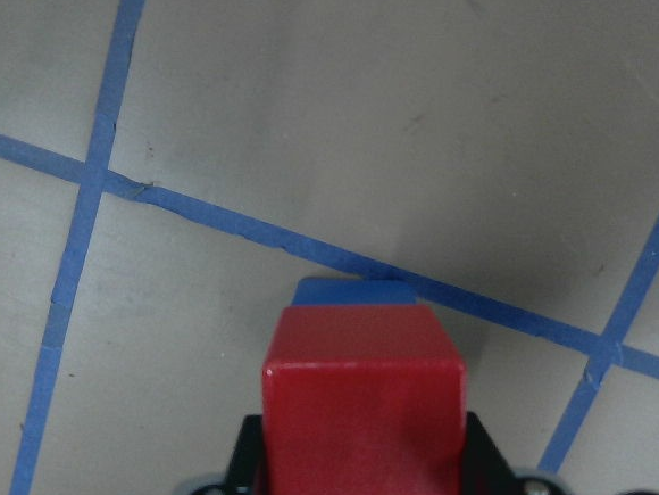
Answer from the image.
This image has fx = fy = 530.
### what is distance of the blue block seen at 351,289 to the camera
216 millimeters.

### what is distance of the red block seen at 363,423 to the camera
130 millimeters.

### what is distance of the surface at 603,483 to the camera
247 millimeters.

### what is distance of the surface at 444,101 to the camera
215 millimeters.

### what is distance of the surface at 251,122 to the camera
219 millimeters.

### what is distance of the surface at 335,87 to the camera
215 millimeters.

